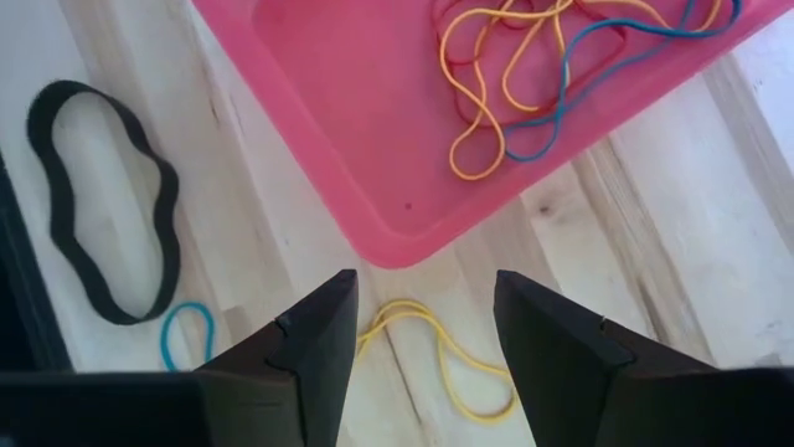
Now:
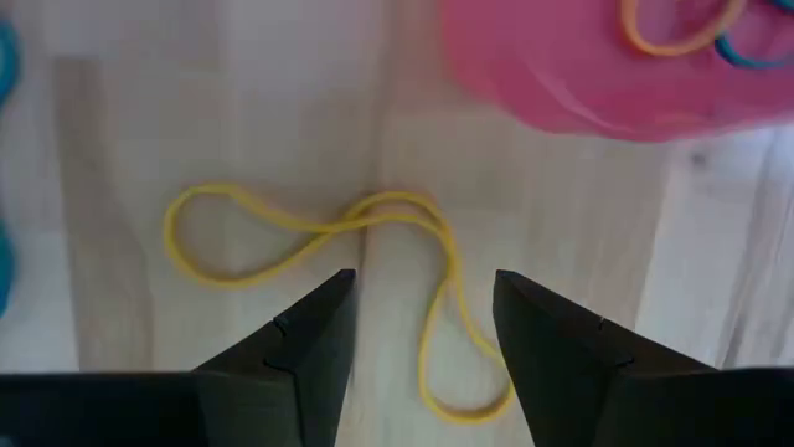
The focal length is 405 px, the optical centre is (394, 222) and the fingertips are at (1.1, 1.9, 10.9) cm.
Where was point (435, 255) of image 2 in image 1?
[427, 328]
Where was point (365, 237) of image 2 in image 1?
[387, 333]
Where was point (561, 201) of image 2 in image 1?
[479, 266]
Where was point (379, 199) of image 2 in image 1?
[385, 309]
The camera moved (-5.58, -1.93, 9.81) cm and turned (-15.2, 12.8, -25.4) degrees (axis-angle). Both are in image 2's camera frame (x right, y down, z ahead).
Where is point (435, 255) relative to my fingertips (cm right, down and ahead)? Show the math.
Match in image 1: (427, 328)
Lens distortion: small
Corrected for the turn = (427, 328) rotated by (15.2, -12.8, 25.4) degrees = (314, 206)
Parallax in x = 314 − 435 = -121 px
Pixels from centre = 314 − 394 = -80 px
Depth = (focal length × move right − pixels from centre × move ahead) / parallax = (405 × (-5.58) − (-80) × 9.81) / (-121) = (-2259.9 − (-784.8)) / (-121) = -1475.1 / (-121) = 12.2 cm
Right of the camera = (x − centre x) × depth / focal length = (435 − 394) × 12.2 / 405 = 1.2 cm
Down from the camera = (y − centre y) × depth / focal length = (255 − 222) × 12.2 / 405 = 1.0 cm
From the fingertips = (right, down, depth) − fingertips = (1.2, 1.0, 12.2) − (1.1, 1.9, 10.9) = (0.1, -0.9, 1.3) cm
Between the fingers? maybe
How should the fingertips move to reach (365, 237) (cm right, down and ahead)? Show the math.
Match in image 1: (387, 333)
Lens distortion: small
Corrected for the turn = (387, 333) rotated by (15.2, -12.8, 25.4) degrees = (275, 194)
Parallax in x = 275 − 365 = -90 px
Pixels from centre = 275 − 394 = -119 px
Depth = (focal length × move right − pixels from centre × move ahead) / parallax = (405 × (-5.58) − (-119) × 9.81) / (-90) = (-2259.9 − (-1167.39)) / (-90) = -1092.51 / (-90) = 12.1 cm
Right of the camera = (x − centre x) × depth / focal length = (365 − 394) × 12.1 / 405 = -0.9 cm
Down from the camera = (y − centre y) × depth / focal length = (237 − 222) × 12.1 / 405 = 0.4 cm
From the fingertips = (right, down, depth) − fingertips = (-0.9, 0.4, 12.1) − (1.1, 1.9, 10.9) = (-2.0, -1.5, 1.2) cm
Between the fingers? no
